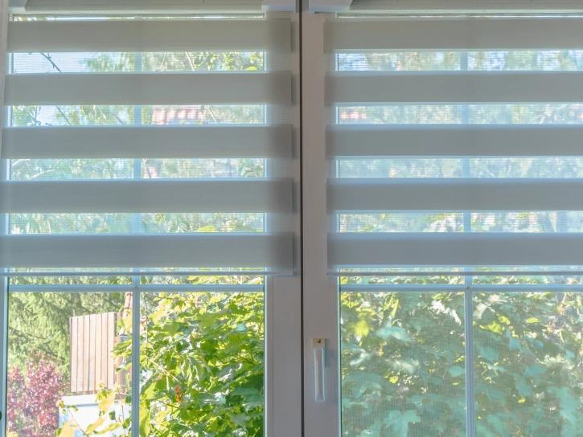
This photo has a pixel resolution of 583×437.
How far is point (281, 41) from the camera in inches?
84.3

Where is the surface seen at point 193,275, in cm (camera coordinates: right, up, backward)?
(-23, -14, -212)

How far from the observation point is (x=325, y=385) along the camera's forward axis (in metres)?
2.06

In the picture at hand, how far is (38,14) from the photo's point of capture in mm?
2171

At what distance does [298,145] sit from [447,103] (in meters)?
0.37

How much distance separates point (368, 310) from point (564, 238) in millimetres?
484

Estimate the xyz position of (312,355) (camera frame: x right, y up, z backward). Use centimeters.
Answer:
(5, -32, -207)

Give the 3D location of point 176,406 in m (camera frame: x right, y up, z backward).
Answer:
(-0.27, -0.44, -2.10)

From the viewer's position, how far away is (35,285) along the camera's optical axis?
2132 millimetres

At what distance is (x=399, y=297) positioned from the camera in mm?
2115

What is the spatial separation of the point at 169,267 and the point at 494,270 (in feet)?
2.46

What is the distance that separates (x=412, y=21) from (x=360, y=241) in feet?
1.80

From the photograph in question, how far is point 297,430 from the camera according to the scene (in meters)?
2.07

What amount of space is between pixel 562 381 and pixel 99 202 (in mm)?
1164

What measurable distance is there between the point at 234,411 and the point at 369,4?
103 centimetres

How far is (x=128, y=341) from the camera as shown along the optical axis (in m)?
2.13

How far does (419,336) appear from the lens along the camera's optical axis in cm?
211

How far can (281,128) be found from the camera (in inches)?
83.0
